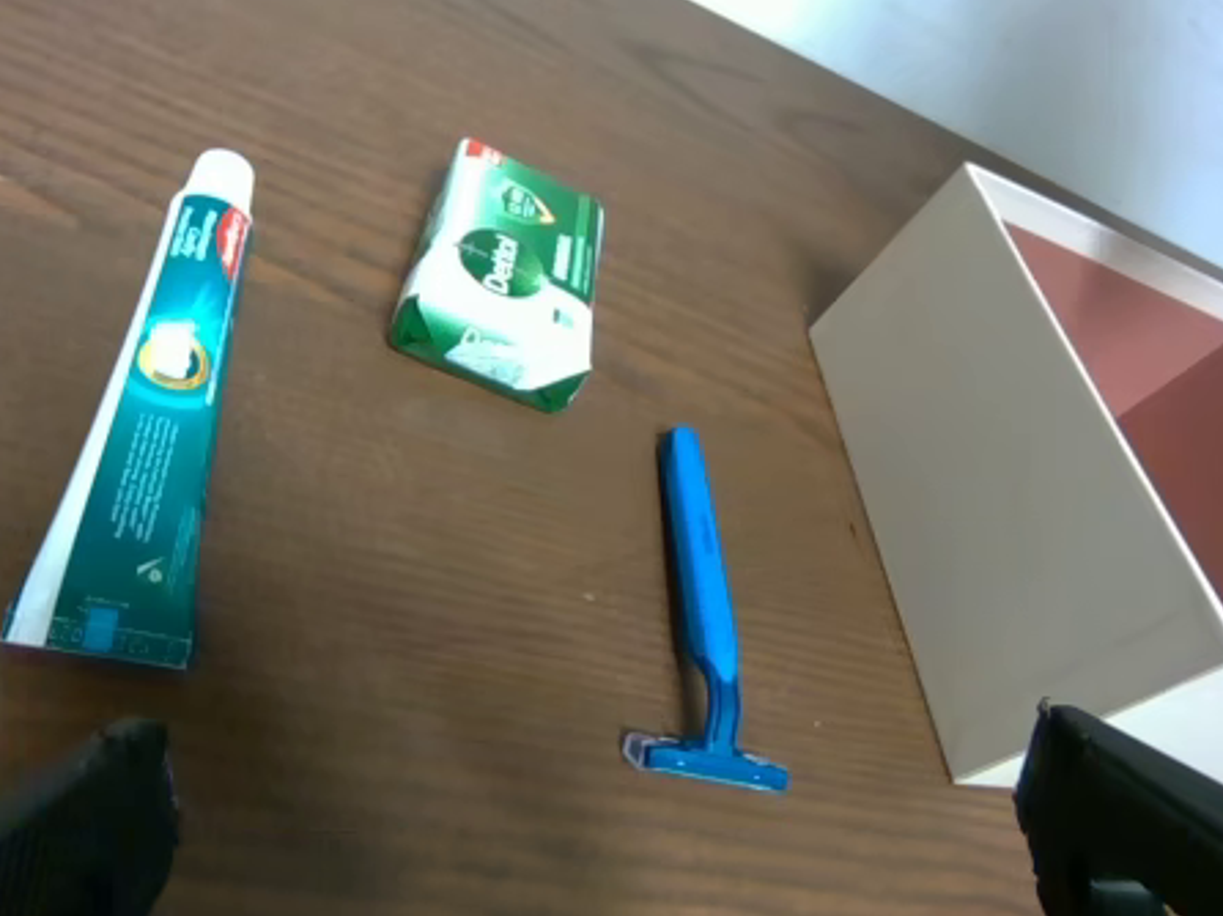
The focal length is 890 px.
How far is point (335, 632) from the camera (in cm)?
20.5
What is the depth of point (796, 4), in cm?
55.6
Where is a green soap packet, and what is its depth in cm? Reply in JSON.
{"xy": [492, 322], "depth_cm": 25.4}
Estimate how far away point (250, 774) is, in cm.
17.9
